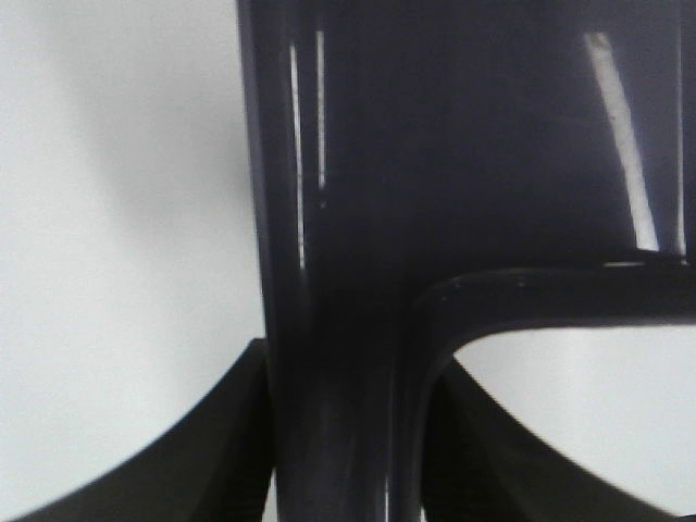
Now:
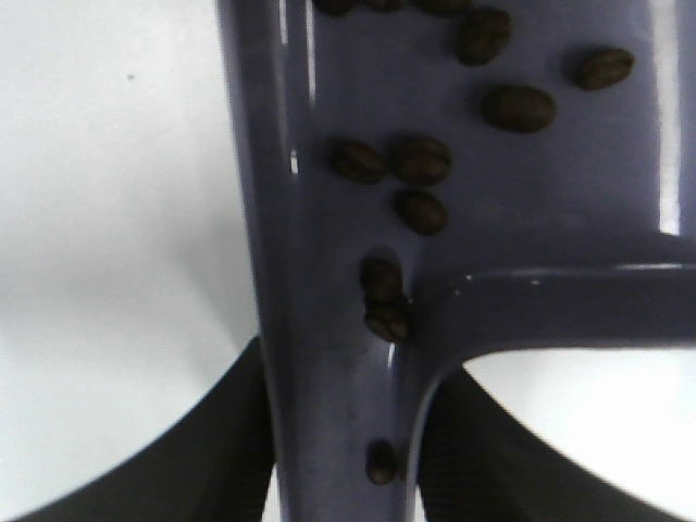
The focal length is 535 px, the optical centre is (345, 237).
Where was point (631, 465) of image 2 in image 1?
out of view
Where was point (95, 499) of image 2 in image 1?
on the gripper
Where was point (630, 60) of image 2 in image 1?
out of view
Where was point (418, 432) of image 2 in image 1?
on the gripper
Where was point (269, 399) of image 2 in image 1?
on the gripper
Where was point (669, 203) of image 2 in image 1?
out of view
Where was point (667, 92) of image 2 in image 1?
out of view
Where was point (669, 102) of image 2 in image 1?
out of view
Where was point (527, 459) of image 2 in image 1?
on the gripper
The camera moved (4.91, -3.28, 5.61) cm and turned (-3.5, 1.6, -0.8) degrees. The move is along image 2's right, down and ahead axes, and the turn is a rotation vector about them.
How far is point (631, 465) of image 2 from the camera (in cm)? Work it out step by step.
In image 1: out of view, so can't triangulate
Depth by eye ≈ 14.1 cm
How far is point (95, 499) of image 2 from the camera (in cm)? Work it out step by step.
In image 1: it moves with the camera, so can't triangulate
Depth by eye ≈ 6.2 cm
